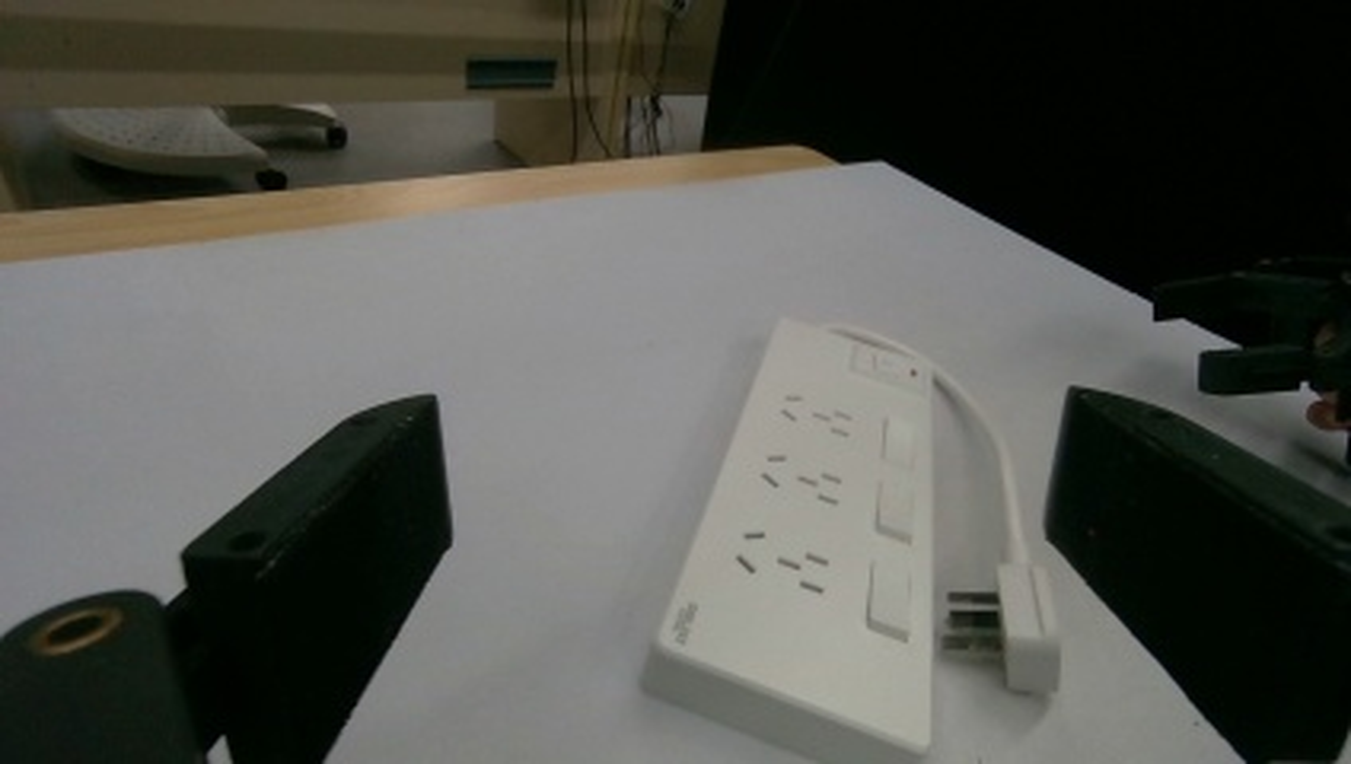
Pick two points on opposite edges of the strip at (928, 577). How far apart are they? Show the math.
Physical size ≈ 12.3 cm
Opposite edges: (712, 495), (1057, 627)
Size in the image = √((1057 − 712)² + (627 − 495)²) = 369 px
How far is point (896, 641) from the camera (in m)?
0.223
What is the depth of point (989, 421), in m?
0.339
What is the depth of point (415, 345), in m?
0.333
